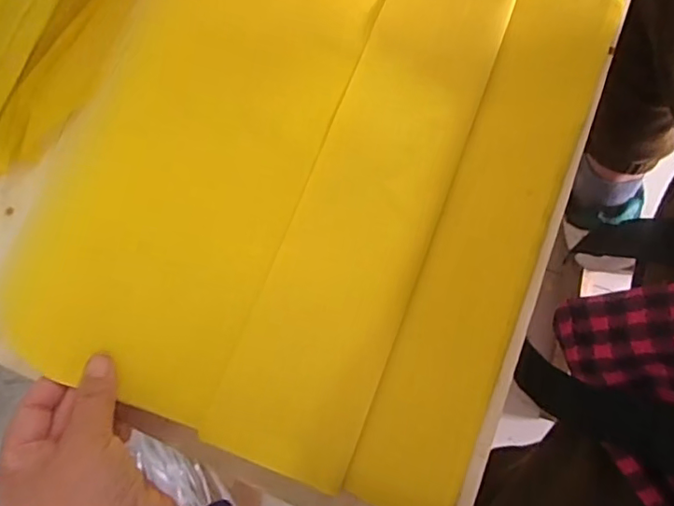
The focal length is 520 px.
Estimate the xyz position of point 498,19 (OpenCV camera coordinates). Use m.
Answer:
(0.108, -0.157, 0.332)

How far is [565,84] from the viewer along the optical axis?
1.101ft

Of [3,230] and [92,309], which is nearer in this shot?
[92,309]

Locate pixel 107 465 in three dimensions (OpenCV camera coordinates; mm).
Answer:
(-112, 101, 273)

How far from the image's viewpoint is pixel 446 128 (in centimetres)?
33.1

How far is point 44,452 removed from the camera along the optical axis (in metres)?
0.29

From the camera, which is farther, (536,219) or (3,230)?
(3,230)

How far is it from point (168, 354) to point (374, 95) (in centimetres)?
20.6

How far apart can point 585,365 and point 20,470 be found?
31.1 centimetres

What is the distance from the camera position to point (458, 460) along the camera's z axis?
0.33 meters

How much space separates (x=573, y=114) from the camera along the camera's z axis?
1.091 ft

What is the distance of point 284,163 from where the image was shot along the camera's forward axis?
33.6 centimetres

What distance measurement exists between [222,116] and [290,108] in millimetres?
46

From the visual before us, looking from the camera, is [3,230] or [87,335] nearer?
[87,335]

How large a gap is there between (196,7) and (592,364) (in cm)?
33.5

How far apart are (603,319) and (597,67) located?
0.531ft

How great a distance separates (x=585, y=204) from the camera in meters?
0.64

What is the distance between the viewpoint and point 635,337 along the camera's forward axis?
0.30 m

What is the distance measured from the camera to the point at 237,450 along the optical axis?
0.32 metres

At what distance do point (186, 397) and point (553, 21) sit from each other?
338mm

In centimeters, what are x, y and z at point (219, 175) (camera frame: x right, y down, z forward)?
(-7.7, -5.2, 33.8)
